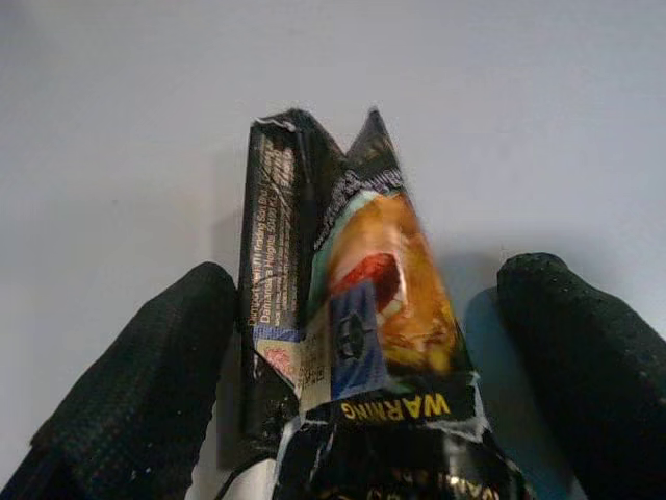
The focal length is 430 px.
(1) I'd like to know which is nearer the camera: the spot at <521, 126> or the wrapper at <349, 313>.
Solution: I'd say the wrapper at <349, 313>.
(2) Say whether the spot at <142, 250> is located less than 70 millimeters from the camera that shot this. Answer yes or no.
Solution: No
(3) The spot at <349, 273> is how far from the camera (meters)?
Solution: I'd say 0.083 meters.
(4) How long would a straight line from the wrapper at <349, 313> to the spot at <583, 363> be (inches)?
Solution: About 1.6 inches apart.
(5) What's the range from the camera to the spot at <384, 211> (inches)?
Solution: The camera is 3.3 inches from the spot at <384, 211>.
